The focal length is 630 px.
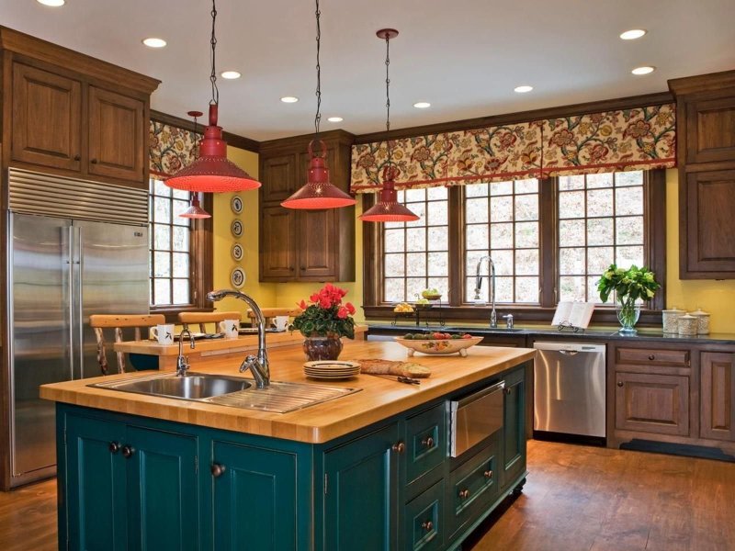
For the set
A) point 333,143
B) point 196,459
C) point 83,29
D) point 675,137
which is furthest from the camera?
point 333,143

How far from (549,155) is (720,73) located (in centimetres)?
139

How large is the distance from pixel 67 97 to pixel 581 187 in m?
4.07

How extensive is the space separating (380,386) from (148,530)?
959 mm

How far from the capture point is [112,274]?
14.4ft

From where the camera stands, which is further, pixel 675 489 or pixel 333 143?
pixel 333 143

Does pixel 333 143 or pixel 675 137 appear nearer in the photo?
pixel 675 137

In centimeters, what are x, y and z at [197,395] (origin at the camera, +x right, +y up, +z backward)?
(-70, -50, -259)

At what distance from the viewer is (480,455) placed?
3031 mm

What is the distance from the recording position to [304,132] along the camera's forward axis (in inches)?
246

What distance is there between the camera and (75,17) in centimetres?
351

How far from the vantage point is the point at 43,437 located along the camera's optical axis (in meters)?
3.97

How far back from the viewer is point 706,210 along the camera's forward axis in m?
4.59

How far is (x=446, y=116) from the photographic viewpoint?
5.64m

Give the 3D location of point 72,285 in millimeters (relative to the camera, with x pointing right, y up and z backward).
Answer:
(-1941, -63, -4109)

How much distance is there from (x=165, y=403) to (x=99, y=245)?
2621 mm

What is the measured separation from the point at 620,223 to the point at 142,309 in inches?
154

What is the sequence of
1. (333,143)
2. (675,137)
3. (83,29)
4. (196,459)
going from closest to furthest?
(196,459)
(83,29)
(675,137)
(333,143)

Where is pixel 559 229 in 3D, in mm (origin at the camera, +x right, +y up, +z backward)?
(1700, 410, -5523)

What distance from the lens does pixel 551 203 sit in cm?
553

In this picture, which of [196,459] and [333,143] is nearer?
[196,459]

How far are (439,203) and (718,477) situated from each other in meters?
3.27

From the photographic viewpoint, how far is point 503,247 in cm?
577
